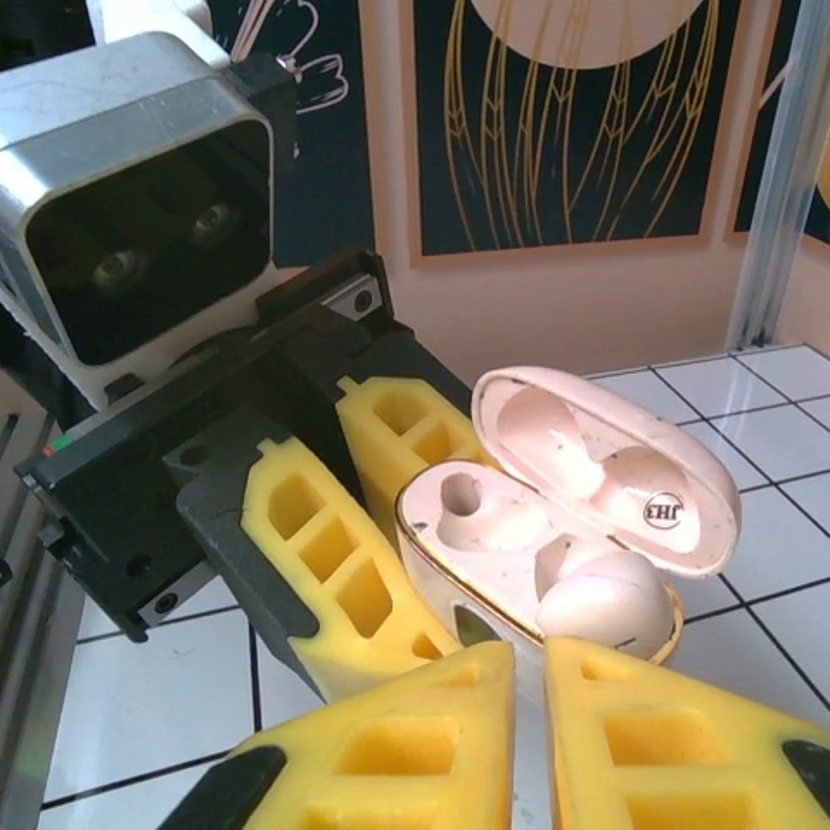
If the camera rolled a full turn around its lens axis, which side of the image would the earbud at x=611, y=604 be on, right or left?
right

Pushed sideways the short way to the frame's border, which border does the lid hit, left or right?
right

If someone looks at a mirrored copy of this photo, which side, left or right, should they search for the lid?
left

Should the camera pan right to bring the charging case at x=592, y=479 to the centre of the shot?
yes

